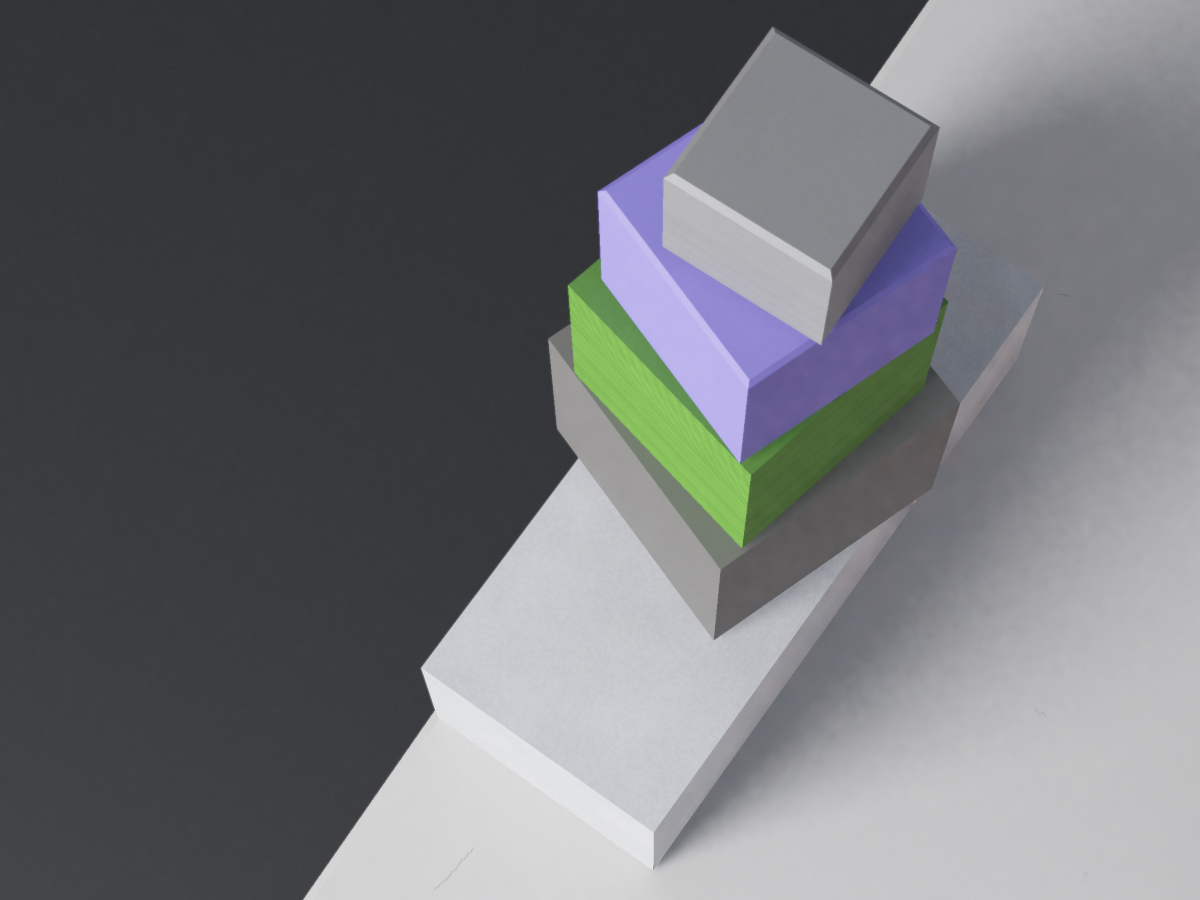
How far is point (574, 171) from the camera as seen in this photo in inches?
51.76

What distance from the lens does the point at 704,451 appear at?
0.45 metres

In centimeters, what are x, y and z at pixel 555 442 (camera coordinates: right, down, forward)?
(-2.0, -0.3, 127.5)

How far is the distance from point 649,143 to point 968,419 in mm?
766

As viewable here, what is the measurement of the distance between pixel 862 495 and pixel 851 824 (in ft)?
0.29

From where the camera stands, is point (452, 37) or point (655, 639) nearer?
point (655, 639)

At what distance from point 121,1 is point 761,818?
88.0 centimetres

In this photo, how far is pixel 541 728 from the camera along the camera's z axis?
516mm

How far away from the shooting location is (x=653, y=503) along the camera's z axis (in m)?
0.49

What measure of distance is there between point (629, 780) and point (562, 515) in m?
0.05

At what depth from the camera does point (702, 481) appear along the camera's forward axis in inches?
18.20

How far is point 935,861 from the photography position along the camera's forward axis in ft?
1.81

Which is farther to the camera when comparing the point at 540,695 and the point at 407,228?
the point at 407,228

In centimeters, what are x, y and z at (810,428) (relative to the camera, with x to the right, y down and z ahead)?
(3.3, -0.3, 43.9)

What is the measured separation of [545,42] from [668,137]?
76mm

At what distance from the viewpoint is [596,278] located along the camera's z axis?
17.44 inches

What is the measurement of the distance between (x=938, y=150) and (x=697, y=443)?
17.1 centimetres

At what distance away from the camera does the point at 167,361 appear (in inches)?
50.78

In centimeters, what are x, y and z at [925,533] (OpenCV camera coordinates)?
(6.6, 1.7, 57.0)

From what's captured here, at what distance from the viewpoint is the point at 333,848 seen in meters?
1.22
